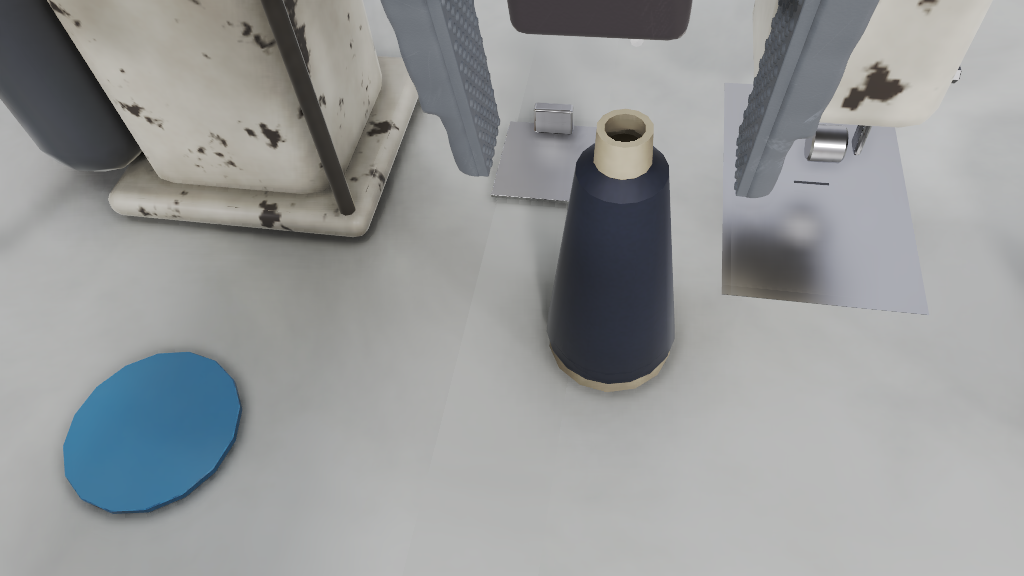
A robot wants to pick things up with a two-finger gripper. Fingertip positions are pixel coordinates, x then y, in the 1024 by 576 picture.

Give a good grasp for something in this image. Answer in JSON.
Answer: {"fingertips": [[541, 210], [700, 199]]}

